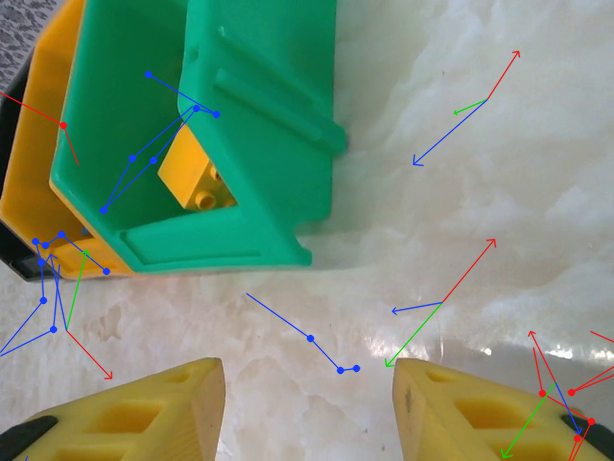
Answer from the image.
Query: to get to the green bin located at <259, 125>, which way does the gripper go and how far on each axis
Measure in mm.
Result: left by 16, then up by 51, then forward by 60
